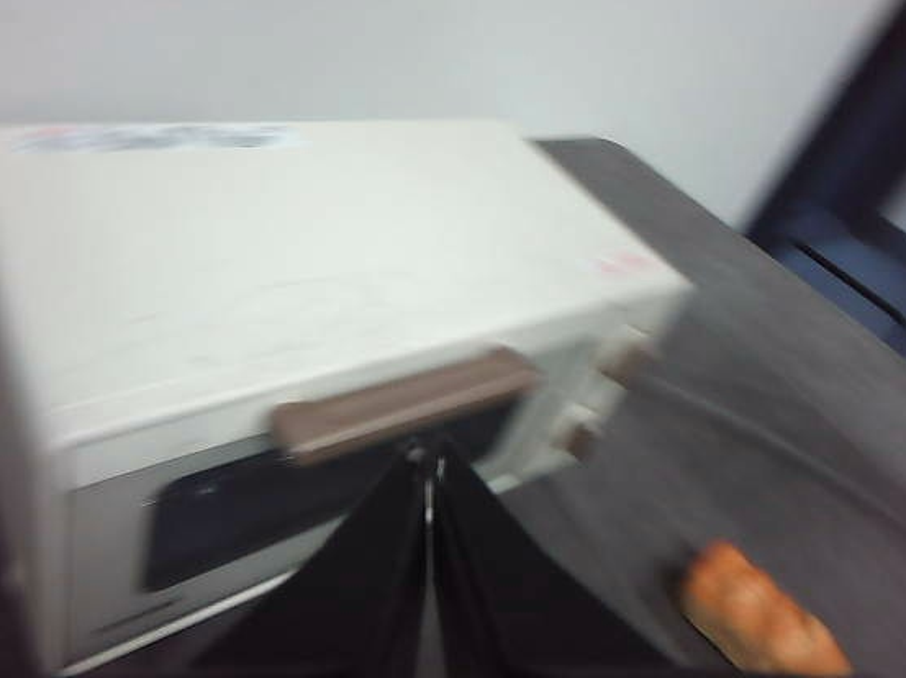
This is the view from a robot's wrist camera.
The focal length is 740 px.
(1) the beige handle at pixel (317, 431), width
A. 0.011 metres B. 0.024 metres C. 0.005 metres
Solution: B
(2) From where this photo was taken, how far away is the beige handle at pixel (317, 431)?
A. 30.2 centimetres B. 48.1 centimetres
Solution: A
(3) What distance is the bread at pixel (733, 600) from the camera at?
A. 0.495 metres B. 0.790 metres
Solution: A
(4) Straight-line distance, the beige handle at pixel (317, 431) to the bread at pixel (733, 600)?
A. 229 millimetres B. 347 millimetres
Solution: B
